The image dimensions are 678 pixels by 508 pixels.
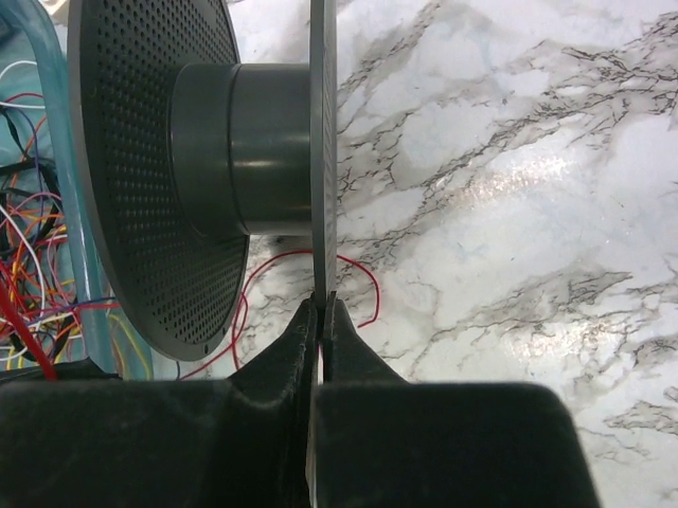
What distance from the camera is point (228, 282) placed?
0.20 metres

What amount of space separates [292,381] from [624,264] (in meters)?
0.27

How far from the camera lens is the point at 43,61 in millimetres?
249

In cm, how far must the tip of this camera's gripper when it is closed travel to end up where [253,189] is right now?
5.6

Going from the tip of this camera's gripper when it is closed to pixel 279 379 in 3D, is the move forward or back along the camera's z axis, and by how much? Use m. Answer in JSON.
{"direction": "back", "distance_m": 0.068}

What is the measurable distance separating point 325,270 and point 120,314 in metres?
0.26

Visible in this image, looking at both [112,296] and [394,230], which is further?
[394,230]

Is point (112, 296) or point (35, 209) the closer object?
point (112, 296)

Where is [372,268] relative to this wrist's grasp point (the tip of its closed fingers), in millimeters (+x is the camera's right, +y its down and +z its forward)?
(28, -11, 153)

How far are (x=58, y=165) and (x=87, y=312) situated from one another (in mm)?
90

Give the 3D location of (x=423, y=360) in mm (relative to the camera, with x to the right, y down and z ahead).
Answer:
(58, 75, 298)

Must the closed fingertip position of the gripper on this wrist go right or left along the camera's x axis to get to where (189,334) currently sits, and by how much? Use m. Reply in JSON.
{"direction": "left", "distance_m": 0.057}

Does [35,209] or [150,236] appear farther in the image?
[35,209]

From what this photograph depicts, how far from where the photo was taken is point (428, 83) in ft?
0.95

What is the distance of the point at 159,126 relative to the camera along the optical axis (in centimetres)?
14.8

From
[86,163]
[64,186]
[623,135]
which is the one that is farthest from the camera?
[623,135]

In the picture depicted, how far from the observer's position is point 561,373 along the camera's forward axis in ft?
0.92

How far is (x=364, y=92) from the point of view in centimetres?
29.8

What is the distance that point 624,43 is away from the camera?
0.27 metres

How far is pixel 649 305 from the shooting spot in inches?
10.59

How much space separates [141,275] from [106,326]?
14.2 cm

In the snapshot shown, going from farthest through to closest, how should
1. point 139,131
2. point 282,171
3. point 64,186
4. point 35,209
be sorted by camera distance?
point 35,209 > point 64,186 > point 282,171 > point 139,131

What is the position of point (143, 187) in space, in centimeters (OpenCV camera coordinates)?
(-6.7, -2.3, 14.0)

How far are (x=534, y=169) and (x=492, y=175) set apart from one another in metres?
0.03

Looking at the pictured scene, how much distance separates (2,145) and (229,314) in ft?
0.99

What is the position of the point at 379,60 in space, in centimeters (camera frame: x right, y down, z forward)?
(2.7, -14.0, 29.5)

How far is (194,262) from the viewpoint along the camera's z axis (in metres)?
0.17
